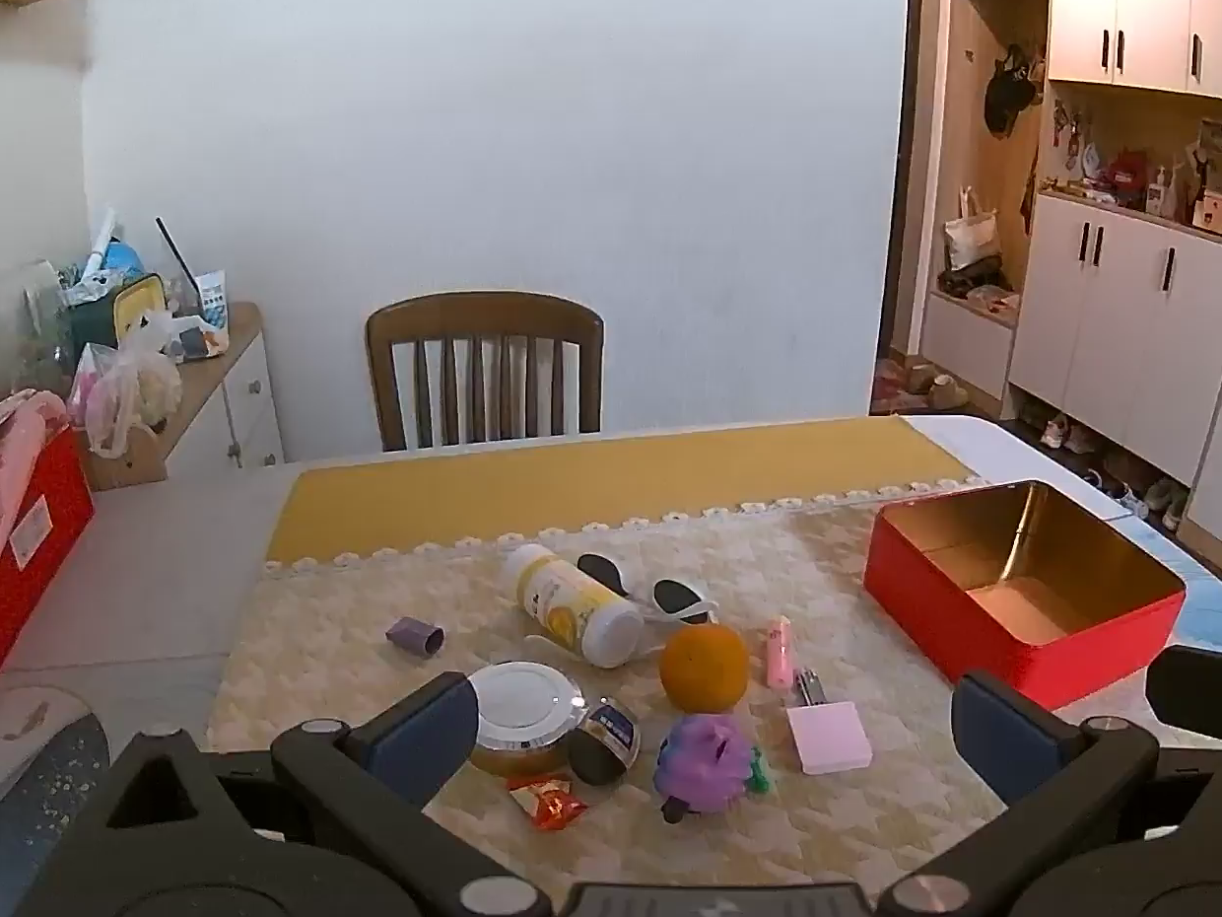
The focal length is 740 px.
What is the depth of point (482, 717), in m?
0.38
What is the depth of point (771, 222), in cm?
139.9
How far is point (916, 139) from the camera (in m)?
2.95
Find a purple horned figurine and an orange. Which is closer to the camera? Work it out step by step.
Purple horned figurine: pixel (704, 759), depth ≈ 33.9 cm
Orange: pixel (704, 666), depth ≈ 40.1 cm
Compare the depths: 33.9 < 40.1
Closer: purple horned figurine
